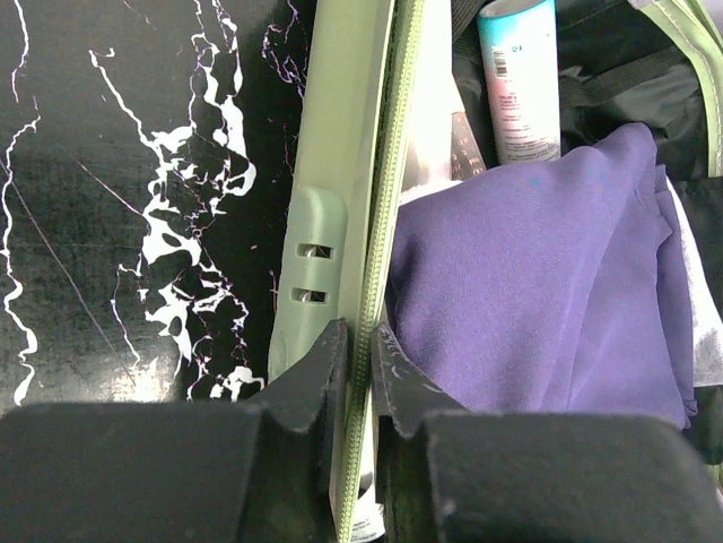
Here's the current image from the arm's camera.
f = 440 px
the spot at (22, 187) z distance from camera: 18.2 cm.
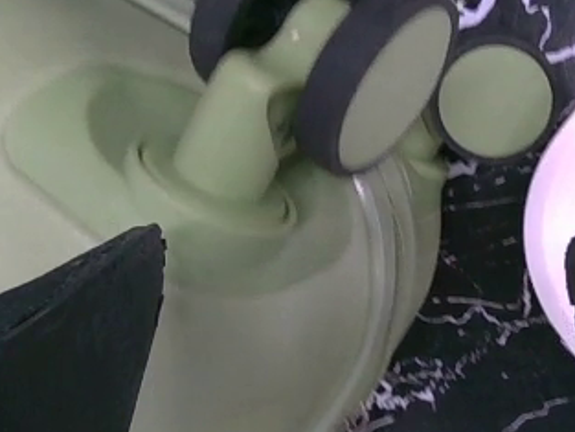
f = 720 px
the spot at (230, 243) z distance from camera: 17.4 cm.
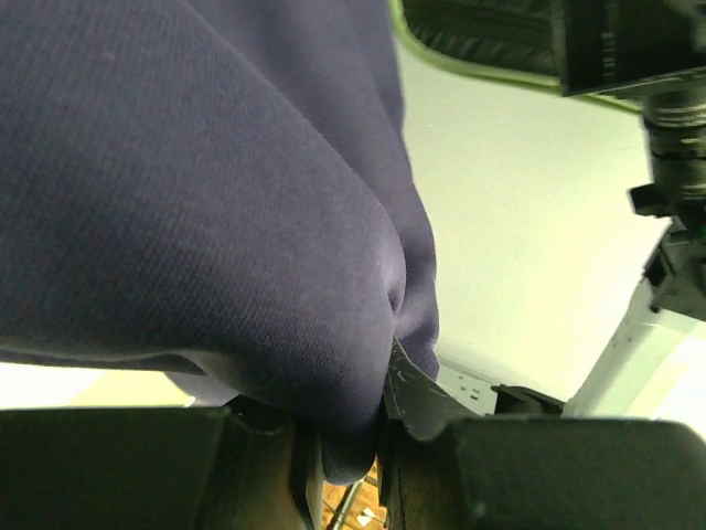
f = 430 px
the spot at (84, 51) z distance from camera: 6.1 cm.
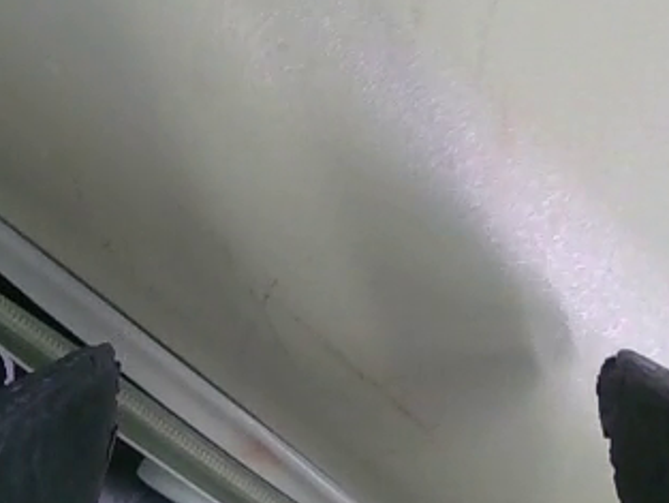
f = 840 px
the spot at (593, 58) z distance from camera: 16.8 cm.
